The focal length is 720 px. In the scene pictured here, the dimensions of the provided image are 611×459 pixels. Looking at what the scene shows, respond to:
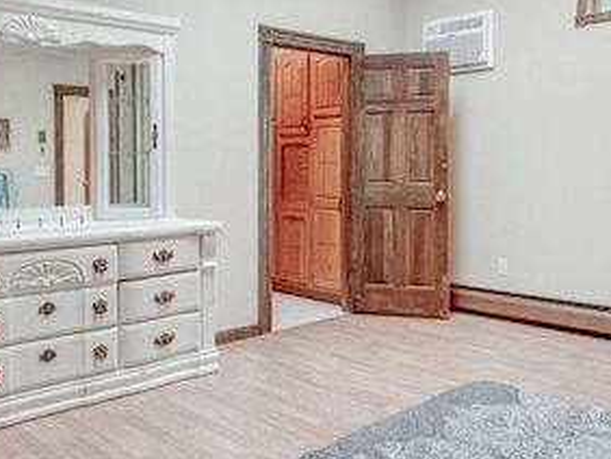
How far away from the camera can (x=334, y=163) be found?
6276 mm

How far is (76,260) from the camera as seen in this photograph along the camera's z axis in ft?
12.3

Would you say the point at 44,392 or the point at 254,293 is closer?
the point at 44,392

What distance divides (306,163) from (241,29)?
6.45 feet

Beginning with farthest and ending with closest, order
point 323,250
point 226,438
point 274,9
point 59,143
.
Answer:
point 323,250 > point 274,9 > point 59,143 > point 226,438

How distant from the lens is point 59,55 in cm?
412

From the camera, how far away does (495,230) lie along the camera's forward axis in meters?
5.23

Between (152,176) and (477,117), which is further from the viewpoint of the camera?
(477,117)

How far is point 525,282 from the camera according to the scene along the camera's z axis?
505 cm

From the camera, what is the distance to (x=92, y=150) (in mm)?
4245

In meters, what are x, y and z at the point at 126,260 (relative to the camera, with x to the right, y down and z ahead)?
(-0.88, 0.15, 3.90)

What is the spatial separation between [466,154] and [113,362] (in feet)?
9.56

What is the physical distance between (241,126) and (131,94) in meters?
0.84

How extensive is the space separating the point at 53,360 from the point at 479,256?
3.02 metres

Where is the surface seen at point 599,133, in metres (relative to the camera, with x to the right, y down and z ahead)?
(1.94, -0.64, 4.51)

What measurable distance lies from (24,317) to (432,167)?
2910 mm

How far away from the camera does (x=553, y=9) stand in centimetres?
469

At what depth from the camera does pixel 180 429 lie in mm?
3406

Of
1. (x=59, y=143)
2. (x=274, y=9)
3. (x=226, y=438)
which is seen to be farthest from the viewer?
(x=274, y=9)

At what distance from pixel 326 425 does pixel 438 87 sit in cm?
284

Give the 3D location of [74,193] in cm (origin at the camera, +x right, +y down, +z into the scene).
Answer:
(-123, -21, 422)

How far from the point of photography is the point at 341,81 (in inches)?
222

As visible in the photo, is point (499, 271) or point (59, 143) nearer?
point (59, 143)
